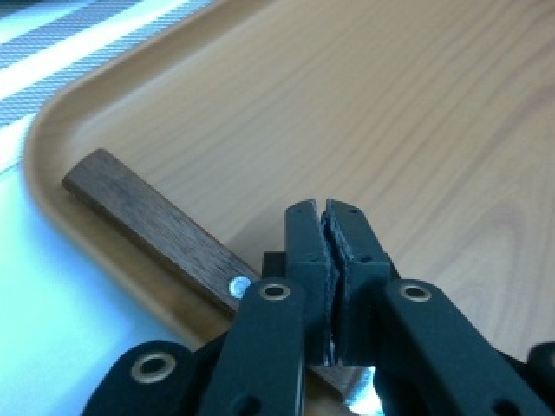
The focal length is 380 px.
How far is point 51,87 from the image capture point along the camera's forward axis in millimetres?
136

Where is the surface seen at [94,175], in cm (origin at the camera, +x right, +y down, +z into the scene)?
(-5.3, -0.9, 11.0)

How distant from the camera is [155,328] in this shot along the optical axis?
0.342 feet

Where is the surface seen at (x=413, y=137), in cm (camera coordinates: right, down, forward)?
(5.6, -2.9, 15.3)

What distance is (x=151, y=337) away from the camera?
0.103 meters

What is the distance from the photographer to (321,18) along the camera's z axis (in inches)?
6.98

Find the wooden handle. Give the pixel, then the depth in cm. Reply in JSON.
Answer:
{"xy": [153, 224], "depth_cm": 10.7}

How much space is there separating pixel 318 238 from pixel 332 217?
11 mm

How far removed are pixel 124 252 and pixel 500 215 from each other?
135 millimetres

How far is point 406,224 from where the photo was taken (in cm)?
13.3

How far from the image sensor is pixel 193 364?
0.056 meters

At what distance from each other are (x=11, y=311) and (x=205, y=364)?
2.79 inches

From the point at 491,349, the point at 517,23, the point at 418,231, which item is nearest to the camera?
the point at 491,349

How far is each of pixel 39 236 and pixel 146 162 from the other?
38mm

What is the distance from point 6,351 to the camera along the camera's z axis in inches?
3.80

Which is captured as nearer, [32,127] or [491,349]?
[491,349]

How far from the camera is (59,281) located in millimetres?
106
